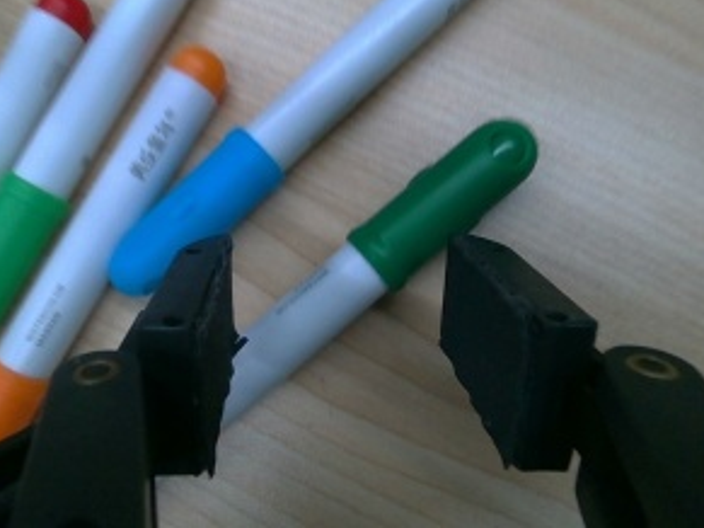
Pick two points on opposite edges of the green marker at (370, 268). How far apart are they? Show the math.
Actual size: about 1.3 cm
Endpoints: (348, 242), (387, 289)
Size in pixels = sqrt((387 - 348)^2 + (289 - 242)^2) = 61 px
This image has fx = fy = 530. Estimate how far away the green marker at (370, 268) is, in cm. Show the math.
Depth = focal length * actual size / size in pixels = 530 * 1.3 / 61 = 11.3 cm
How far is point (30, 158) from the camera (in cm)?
12.8
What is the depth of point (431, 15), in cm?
12.4
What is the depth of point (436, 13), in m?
0.125
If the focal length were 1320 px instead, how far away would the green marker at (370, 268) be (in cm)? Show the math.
Depth = focal length * actual size / size in pixels = 1320 * 1.3 / 61 = 28.1 cm
